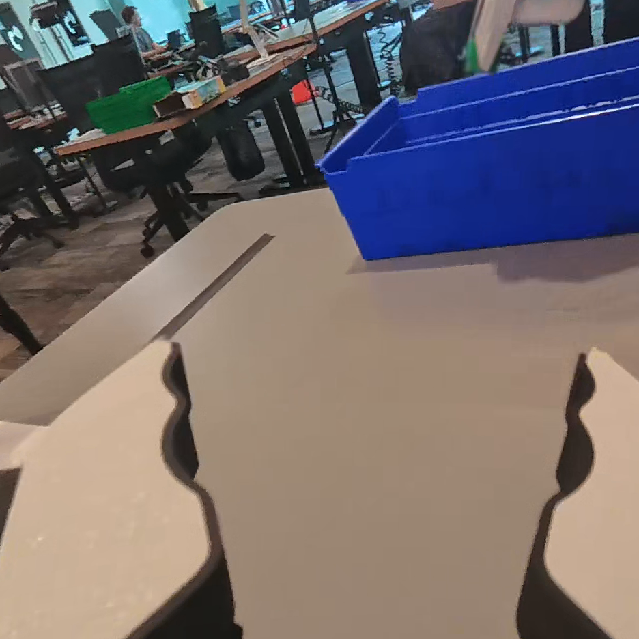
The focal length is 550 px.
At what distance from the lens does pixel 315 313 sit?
50.0 centimetres

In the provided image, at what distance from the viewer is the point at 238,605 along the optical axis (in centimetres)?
26.4

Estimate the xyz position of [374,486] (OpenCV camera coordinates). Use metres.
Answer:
(0.032, 0.094, 0.298)

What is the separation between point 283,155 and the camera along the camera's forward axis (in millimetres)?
3449

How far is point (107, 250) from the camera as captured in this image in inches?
149.68

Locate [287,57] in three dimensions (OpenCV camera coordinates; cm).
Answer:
(-12.5, -122.5, 281.2)

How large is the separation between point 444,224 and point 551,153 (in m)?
0.11

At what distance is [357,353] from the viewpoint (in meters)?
0.42

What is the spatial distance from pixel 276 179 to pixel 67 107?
121.2cm

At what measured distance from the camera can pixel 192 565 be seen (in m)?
0.07

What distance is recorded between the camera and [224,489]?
0.34 metres

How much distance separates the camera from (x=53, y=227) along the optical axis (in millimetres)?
4768

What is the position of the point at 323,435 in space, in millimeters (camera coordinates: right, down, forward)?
(5, 77, 352)

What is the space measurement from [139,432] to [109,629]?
0.120ft

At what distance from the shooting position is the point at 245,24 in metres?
3.15
